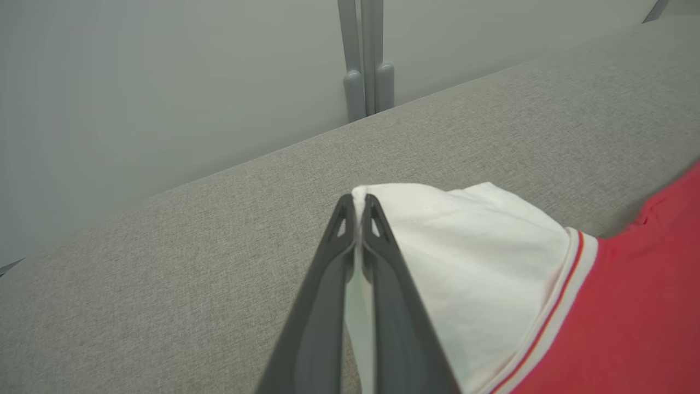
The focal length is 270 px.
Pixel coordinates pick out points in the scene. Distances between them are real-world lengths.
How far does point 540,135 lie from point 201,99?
508 millimetres

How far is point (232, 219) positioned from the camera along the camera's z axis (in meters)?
0.228

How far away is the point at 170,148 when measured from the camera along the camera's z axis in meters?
0.518

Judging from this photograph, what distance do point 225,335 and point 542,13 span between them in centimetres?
83.0

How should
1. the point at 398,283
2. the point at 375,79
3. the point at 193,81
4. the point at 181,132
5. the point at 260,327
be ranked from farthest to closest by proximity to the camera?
the point at 375,79, the point at 181,132, the point at 193,81, the point at 260,327, the point at 398,283

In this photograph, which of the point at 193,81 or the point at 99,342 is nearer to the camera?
the point at 99,342

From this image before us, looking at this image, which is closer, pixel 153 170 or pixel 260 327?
pixel 260 327

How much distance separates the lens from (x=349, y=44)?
494 millimetres

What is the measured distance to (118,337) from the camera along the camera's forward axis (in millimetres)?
181

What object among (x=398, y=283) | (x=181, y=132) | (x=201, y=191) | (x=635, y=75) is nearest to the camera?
(x=398, y=283)

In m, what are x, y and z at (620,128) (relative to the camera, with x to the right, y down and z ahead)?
(0.254, -0.054, 0.237)

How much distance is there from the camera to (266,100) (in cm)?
52.1

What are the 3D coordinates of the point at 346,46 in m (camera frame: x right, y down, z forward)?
(-0.004, -0.262, 0.496)

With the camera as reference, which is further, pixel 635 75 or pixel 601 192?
pixel 635 75

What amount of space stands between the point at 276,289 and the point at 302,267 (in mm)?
23

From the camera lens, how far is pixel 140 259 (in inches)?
8.52

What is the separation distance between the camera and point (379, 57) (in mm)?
531

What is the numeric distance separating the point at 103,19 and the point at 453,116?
465 millimetres

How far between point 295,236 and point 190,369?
10.8 centimetres

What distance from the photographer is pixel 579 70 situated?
30.3 cm

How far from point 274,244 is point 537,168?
0.737ft

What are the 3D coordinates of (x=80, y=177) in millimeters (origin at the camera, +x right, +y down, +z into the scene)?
(-514, -17, 489)

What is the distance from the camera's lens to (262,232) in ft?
0.707
